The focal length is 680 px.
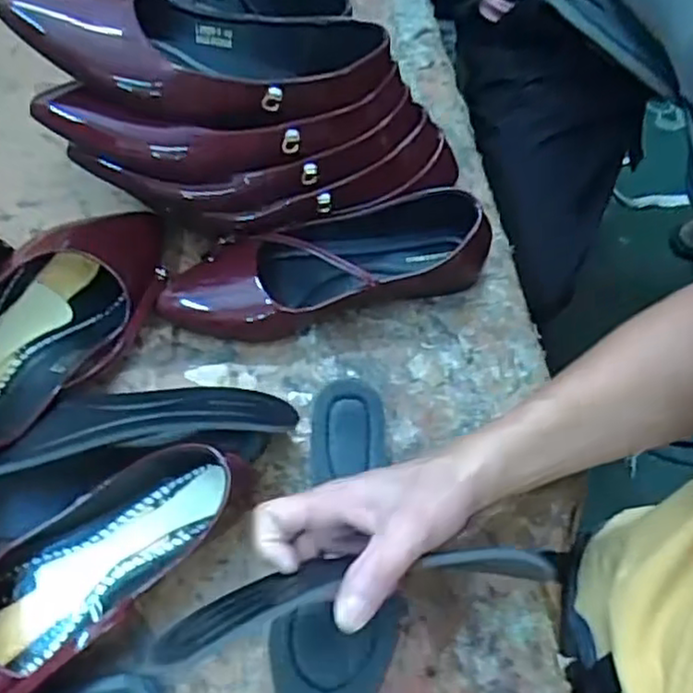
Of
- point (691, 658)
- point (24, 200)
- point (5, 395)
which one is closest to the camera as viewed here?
point (691, 658)

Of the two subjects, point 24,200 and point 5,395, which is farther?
point 24,200

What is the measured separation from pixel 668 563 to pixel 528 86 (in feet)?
2.047

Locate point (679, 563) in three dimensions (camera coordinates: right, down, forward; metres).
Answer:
(0.213, 0.142, 0.439)

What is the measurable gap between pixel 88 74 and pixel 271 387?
0.802 feet

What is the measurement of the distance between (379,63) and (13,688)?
1.567ft

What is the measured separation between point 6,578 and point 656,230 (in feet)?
4.937

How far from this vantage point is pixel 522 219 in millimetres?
837

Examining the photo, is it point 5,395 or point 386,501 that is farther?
point 5,395

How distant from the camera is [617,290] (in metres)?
1.551

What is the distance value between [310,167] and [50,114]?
0.184 metres

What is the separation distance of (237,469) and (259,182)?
0.708 feet

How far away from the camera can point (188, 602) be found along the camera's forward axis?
447 mm

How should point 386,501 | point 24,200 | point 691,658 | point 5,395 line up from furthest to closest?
1. point 24,200
2. point 5,395
3. point 691,658
4. point 386,501

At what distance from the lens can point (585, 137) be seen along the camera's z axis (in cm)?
89.7

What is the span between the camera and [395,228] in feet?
1.910

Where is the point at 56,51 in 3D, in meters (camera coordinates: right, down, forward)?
(-0.186, -0.185, 0.447)

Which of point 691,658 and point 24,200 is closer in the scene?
point 691,658

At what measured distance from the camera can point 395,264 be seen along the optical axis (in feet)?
1.887

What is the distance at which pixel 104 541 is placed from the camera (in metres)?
0.441

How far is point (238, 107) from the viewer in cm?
48.2

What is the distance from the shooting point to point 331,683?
42.6 cm

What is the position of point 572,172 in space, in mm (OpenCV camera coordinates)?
(268, -203, 868)
